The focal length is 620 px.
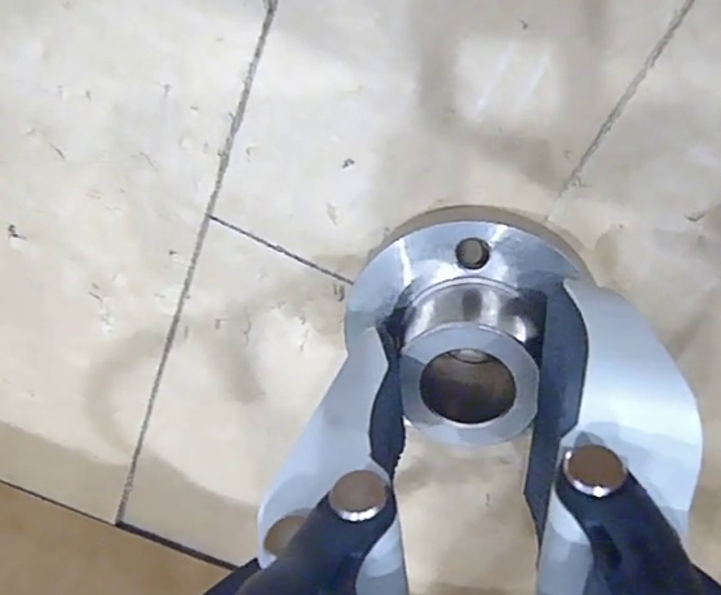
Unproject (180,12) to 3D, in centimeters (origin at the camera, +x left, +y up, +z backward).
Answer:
(3.2, 4.9, -12.0)

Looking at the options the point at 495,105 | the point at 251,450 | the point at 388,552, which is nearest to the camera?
the point at 388,552

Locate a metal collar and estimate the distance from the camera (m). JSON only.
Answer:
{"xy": [469, 270], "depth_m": 0.122}

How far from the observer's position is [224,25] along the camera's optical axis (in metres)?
0.119

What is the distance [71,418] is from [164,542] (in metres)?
0.051

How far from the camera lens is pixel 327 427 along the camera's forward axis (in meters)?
0.102

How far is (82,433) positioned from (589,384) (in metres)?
0.148

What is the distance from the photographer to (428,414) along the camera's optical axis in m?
0.131

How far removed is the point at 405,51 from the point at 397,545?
0.081 meters

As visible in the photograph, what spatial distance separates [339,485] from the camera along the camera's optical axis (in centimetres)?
8.8

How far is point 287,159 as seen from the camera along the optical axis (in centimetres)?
12.9

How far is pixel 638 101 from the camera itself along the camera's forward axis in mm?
105

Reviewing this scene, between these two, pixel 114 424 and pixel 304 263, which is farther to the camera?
pixel 114 424

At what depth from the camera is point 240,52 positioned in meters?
0.121

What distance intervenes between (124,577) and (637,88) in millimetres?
186

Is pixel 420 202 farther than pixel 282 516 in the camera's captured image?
Yes

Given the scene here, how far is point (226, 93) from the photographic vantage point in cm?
12.6

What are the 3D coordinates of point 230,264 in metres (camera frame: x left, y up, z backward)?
(0.028, 0.005, -0.146)
